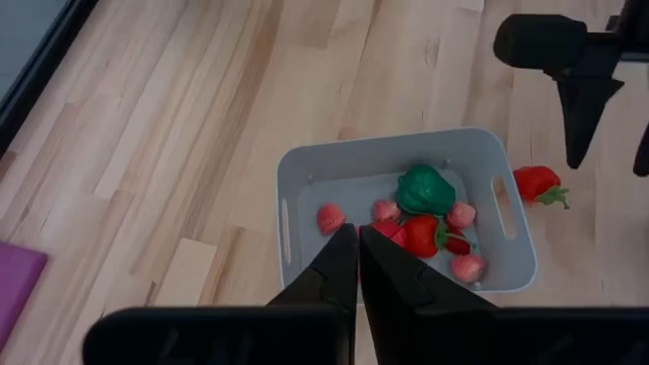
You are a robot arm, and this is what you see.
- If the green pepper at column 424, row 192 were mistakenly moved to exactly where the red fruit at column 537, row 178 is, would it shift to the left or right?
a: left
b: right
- b
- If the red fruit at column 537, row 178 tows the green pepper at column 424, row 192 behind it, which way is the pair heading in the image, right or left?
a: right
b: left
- a
